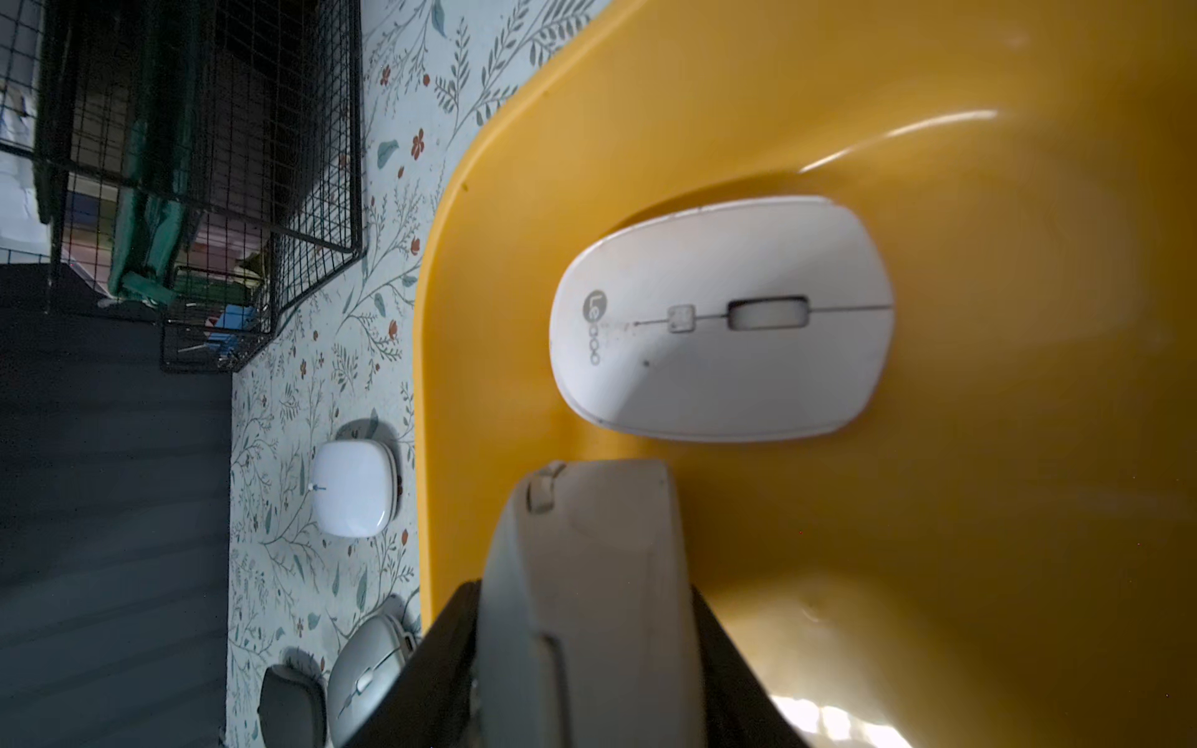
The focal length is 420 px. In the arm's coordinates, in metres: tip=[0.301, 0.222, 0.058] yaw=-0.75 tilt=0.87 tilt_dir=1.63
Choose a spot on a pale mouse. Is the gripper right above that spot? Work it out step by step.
Pale mouse: pixel (595, 570)
Going straight down, the gripper lands at: (681, 551)
Offset right in the picture: about 0.018 m (measured in the arm's xy plane; from this camera angle, the point appears left of the landing spot)
Offset up in the picture: about 0.016 m (measured in the arm's xy plane; from this camera angle, the point appears below the landing spot)
Picture right, in the arm's axes = (cos(yaw), sin(yaw)) = (cos(-0.75), sin(-0.75)) = (0.732, -0.682)
Picture up, in the arm's axes = (-sin(yaw), cos(yaw)) = (0.682, 0.732)
Move = offset right * picture right + offset up * picture up = 0.018 * (0.732, -0.682) + 0.016 * (0.682, 0.732) = (0.024, -0.001) m
New position = tip + move = (0.301, 0.222) + (0.024, -0.001) = (0.325, 0.221) m
Distance to move = sqrt(0.024^2 + (-0.001)^2) = 0.024 m
Lined up (within 0.02 m)? 0.024 >= 0.02, so no
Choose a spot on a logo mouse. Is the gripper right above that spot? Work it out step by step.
Logo mouse: pixel (719, 324)
Going straight down, the gripper lands at: (681, 551)
Offset right in the picture: about 0.024 m
Offset up in the picture: about 0.061 m
Picture right, in the arm's axes = (cos(yaw), sin(yaw)) = (cos(-0.75), sin(-0.75)) = (0.732, -0.682)
Picture up, in the arm's axes = (-sin(yaw), cos(yaw)) = (0.682, 0.732)
Move = offset right * picture right + offset up * picture up = 0.024 * (0.732, -0.682) + 0.061 * (0.682, 0.732) = (0.059, 0.028) m
New position = tip + move = (0.301, 0.222) + (0.059, 0.028) = (0.360, 0.250) m
Distance to move = sqrt(0.059^2 + 0.028^2) = 0.065 m
Lined up (within 0.02 m)? 0.065 >= 0.02, so no
